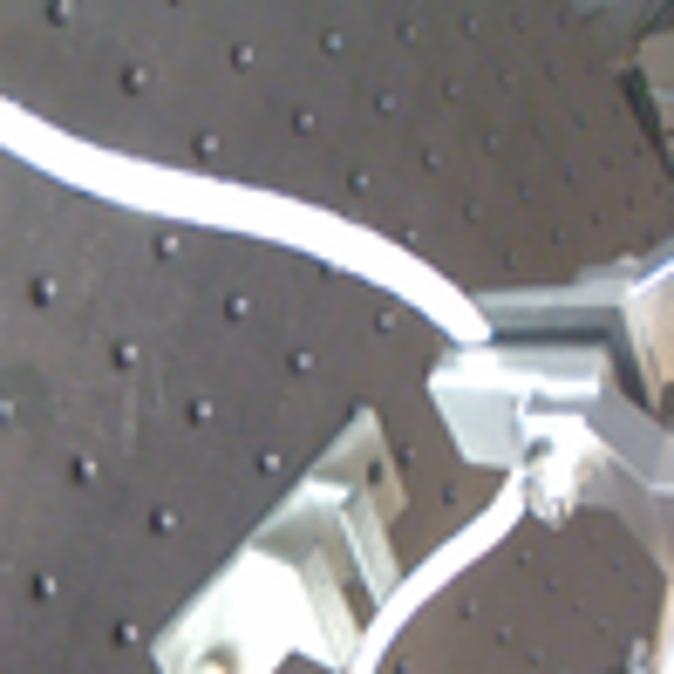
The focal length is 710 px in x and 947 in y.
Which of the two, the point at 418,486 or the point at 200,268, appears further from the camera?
the point at 418,486

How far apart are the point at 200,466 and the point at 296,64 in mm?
94

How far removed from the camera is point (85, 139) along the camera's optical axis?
171 mm

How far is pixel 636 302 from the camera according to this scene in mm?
121

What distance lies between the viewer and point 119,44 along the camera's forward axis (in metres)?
0.177

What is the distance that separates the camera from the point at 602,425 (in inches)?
4.19

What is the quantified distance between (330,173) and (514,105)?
99 mm

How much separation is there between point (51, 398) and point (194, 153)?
0.207 feet

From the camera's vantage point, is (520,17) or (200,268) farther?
(520,17)

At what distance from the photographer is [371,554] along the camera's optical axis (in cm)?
19.0

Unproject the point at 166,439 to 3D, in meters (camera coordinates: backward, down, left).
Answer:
(-0.183, 0.020, 0.045)

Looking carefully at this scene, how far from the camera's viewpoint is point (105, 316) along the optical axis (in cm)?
17.3

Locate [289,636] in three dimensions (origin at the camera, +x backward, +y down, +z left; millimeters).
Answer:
(-199, 65, 14)

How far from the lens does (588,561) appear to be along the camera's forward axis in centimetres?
30.5

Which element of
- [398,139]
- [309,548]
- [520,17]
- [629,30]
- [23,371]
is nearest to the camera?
[23,371]

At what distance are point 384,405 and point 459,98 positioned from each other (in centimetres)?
9.2

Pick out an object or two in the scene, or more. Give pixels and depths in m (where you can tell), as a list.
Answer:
- cable (194,194)
- grey clip (302,575): 0.175 m

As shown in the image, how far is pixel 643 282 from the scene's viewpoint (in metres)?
0.121
